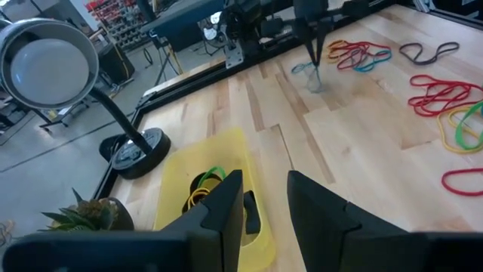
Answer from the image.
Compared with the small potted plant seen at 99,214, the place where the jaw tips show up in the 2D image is higher.
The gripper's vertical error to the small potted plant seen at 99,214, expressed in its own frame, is 14.0 cm down.
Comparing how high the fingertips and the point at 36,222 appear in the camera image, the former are higher.
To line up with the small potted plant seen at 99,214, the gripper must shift left.
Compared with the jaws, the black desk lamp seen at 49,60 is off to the left.
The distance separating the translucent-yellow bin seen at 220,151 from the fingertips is 27.5 cm.
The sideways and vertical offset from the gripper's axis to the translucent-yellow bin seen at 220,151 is 4.7 cm to the left and 9.3 cm down.
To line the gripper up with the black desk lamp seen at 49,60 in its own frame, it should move 27.4 cm to the left and 4.2 cm up.
